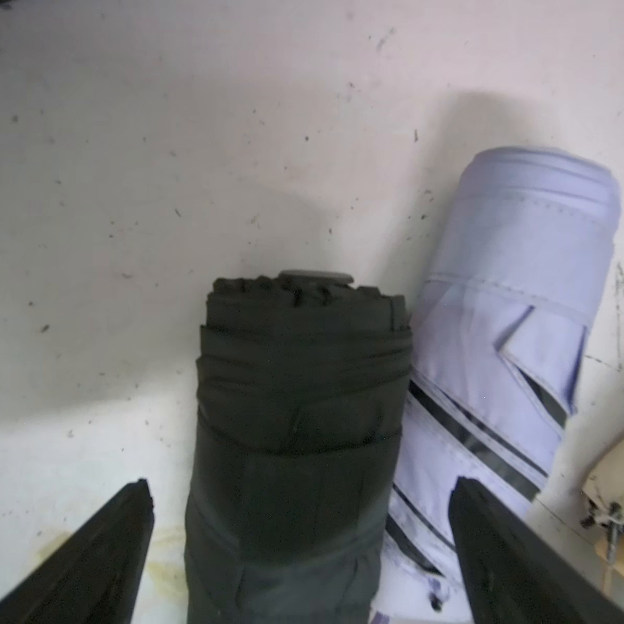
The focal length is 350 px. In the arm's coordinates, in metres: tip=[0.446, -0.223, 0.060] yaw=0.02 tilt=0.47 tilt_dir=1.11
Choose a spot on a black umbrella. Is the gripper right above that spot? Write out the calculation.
Black umbrella: pixel (296, 379)
Spot straight below the gripper: (302, 501)
Error right in the image ~ -0.002 m
Error up in the image ~ 0.033 m
Image right, in the arm's axes = (cos(yaw), sin(yaw)) = (cos(0.02), sin(0.02)) = (1.000, 0.020)
Image up, in the arm's axes = (-sin(yaw), cos(yaw)) = (-0.020, 1.000)
Move = error right * image right + error up * image up = -0.002 * (1.000, 0.020) + 0.033 * (-0.020, 1.000) = (-0.003, 0.033) m
Goal = tip + move = (0.446, -0.223) + (-0.003, 0.033) = (0.443, -0.190) m
Distance to move = sqrt((-0.003)**2 + 0.033**2) = 0.033 m
Lined up (within 0.02 m)? 0.033 >= 0.02, so no
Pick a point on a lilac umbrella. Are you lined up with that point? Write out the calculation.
Lilac umbrella: pixel (523, 280)
Spot straight below the gripper: (302, 501)
Error right in the image ~ 0.072 m
Error up in the image ~ 0.056 m
Image right, in the arm's axes = (cos(yaw), sin(yaw)) = (cos(0.02), sin(0.02)) = (1.000, 0.020)
Image up, in the arm's axes = (-sin(yaw), cos(yaw)) = (-0.020, 1.000)
Move = error right * image right + error up * image up = 0.072 * (1.000, 0.020) + 0.056 * (-0.020, 1.000) = (0.071, 0.057) m
Goal = tip + move = (0.446, -0.223) + (0.071, 0.057) = (0.517, -0.166) m
Distance to move = sqrt(0.071**2 + 0.057**2) = 0.091 m
Lined up (within 0.02 m)? 0.091 >= 0.02, so no
